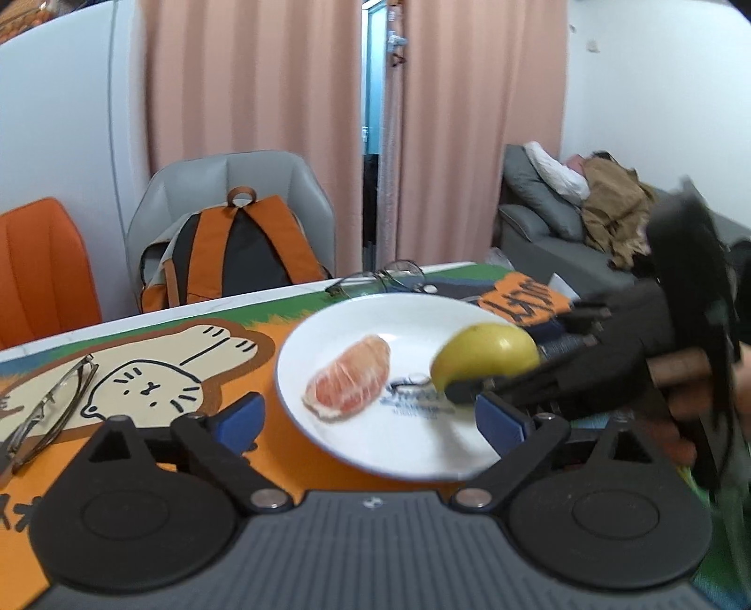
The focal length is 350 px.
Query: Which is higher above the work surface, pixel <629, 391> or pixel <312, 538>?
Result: It's pixel <312, 538>.
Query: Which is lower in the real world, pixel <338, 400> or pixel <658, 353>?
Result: It's pixel <338, 400>.
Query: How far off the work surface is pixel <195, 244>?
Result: Its height is 0.0 cm.
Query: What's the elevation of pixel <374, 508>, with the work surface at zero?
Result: Its height is 12.8 cm.
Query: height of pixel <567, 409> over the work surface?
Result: It's 9.0 cm up.
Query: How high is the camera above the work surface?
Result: The camera is at 18.7 cm.
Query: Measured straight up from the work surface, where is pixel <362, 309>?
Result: Its height is 3.6 cm.
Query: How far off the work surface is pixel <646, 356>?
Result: It's 11.9 cm up.
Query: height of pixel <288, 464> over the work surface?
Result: Its height is 0.0 cm.
